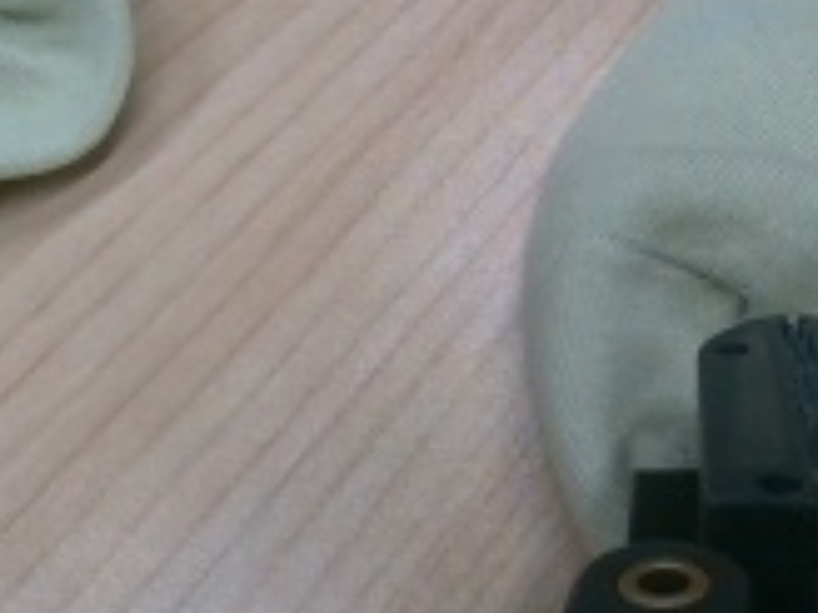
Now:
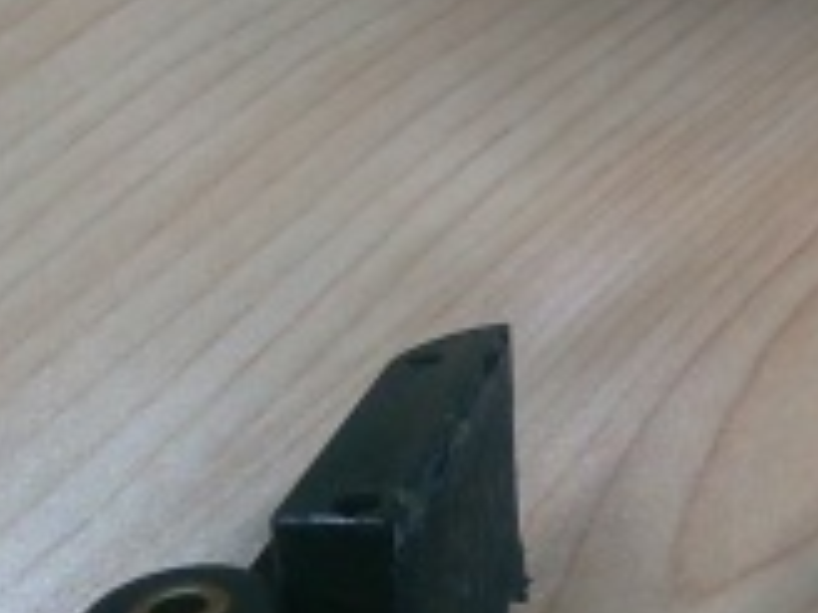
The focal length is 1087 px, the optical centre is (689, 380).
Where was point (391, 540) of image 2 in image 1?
on the gripper
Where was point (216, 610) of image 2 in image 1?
on the gripper
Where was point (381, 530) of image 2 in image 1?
on the gripper
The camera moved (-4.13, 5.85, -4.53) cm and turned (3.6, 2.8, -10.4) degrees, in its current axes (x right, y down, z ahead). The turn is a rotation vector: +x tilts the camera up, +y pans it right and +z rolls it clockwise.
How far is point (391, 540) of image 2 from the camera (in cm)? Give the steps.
Match in image 1: it moves with the camera, so can't triangulate
Estimated depth: about 6.6 cm
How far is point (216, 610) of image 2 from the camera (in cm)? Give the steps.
Match in image 1: it moves with the camera, so can't triangulate
Estimated depth: about 6.4 cm
